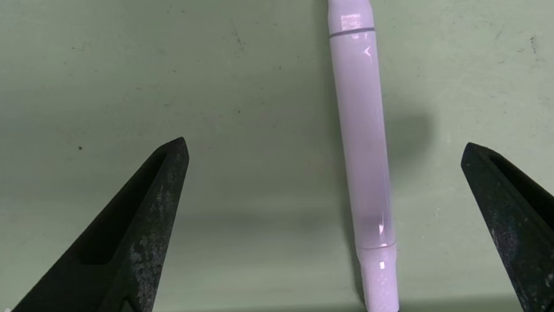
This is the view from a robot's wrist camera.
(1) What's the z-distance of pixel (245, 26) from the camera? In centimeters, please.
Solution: 14.1
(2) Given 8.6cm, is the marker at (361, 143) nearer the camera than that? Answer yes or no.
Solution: No
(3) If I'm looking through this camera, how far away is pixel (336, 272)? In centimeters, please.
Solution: 16.0
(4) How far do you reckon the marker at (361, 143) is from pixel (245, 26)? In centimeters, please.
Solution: 6.2
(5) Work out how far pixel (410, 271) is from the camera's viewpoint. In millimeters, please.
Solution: 158
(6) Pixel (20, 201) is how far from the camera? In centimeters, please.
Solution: 16.3
